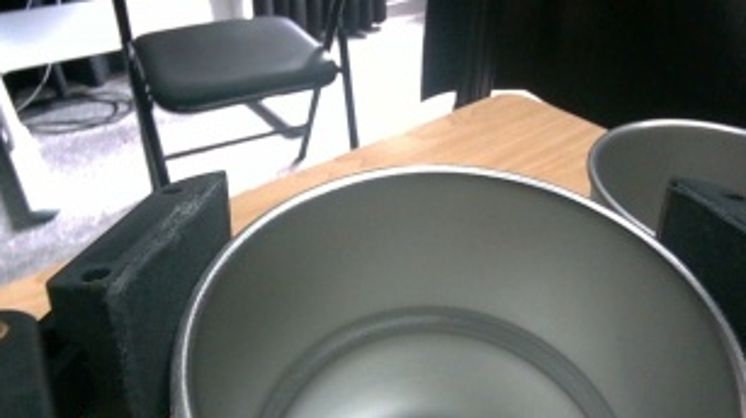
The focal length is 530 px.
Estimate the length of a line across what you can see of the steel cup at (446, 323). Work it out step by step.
True span: about 7.2 cm
Edge pixels: (183, 323), (727, 323)
Apparent span = 727 - 183 = 544 px
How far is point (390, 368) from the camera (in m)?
0.104
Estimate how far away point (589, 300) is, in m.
0.091
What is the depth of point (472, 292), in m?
0.101
